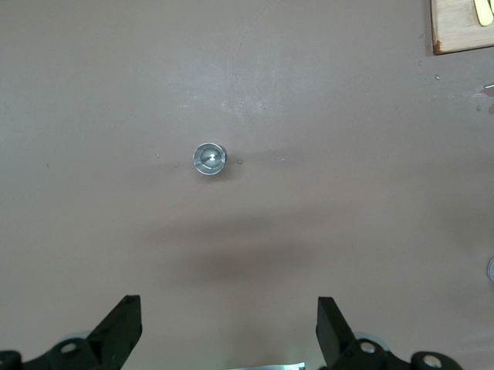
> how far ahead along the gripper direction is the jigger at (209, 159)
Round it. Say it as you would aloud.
thirty centimetres
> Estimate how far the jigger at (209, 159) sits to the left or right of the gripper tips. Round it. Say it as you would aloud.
left: five centimetres
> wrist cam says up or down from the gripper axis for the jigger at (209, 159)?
up
